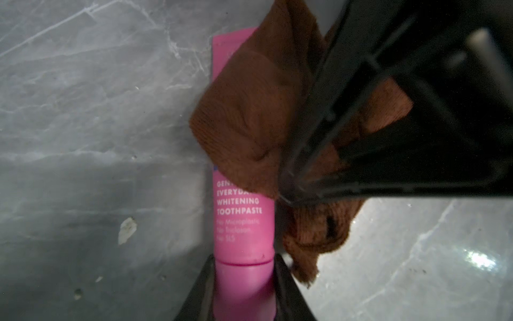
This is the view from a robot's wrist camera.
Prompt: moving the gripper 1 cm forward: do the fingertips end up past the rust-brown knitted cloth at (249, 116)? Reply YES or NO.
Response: NO.

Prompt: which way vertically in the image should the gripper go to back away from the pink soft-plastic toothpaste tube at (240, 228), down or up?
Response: Down.

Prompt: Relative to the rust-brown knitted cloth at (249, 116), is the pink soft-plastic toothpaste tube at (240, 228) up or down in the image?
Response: Down.

